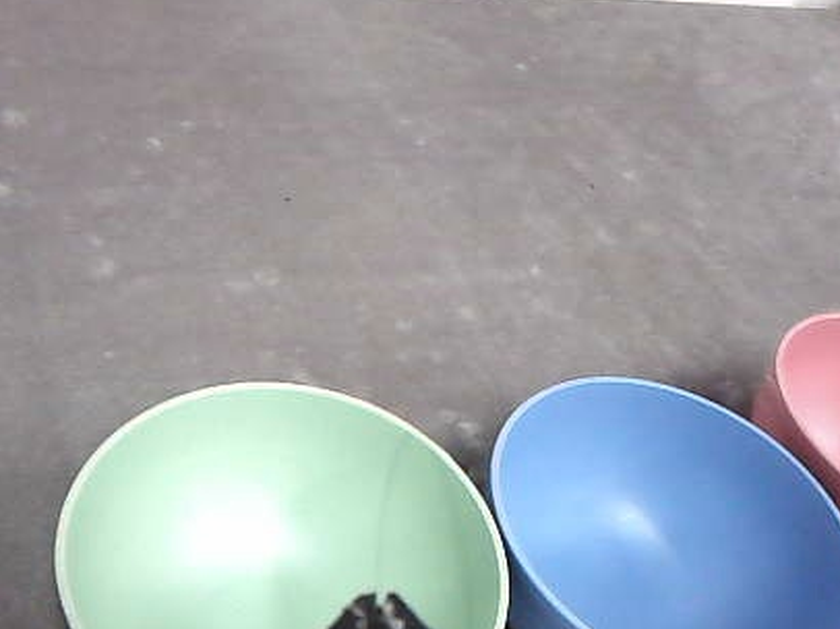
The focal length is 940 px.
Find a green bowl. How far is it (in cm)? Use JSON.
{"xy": [257, 538], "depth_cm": 38.4}
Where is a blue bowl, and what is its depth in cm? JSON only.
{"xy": [673, 543], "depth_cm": 42.7}
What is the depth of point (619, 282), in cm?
59.1
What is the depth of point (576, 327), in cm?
55.0
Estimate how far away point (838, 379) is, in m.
0.50
